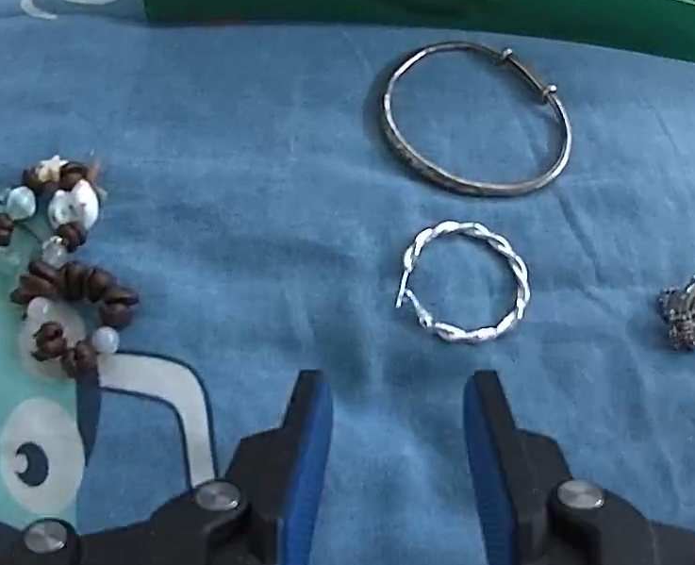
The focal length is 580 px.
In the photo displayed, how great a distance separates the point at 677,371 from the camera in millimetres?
163

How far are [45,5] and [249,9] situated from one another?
0.093 metres

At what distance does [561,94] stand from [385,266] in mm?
106

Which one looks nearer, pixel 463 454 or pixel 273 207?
pixel 463 454

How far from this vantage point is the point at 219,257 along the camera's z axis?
16.8 cm

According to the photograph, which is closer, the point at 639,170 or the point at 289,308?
the point at 289,308

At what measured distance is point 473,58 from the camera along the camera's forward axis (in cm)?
21.0

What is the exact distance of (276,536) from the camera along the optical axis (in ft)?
0.249

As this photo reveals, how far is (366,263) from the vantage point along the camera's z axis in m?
0.171

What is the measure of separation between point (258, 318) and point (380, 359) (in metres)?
0.036

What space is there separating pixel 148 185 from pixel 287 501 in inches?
4.88

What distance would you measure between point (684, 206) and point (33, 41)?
263mm

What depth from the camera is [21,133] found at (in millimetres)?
176

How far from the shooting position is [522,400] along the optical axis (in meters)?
0.158

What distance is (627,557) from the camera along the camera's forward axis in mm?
64

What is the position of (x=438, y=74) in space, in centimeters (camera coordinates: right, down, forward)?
(3.4, -7.8, 20.5)

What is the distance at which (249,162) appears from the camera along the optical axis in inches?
7.12

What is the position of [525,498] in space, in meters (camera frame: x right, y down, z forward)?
(0.026, 0.032, 0.079)

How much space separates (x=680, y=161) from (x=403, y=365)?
14.2cm

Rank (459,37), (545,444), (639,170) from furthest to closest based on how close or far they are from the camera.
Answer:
(459,37) > (639,170) > (545,444)

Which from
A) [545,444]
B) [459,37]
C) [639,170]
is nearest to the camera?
[545,444]

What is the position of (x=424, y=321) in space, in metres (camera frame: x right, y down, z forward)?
(0.022, 0.011, 0.163)

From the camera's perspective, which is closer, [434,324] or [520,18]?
[434,324]
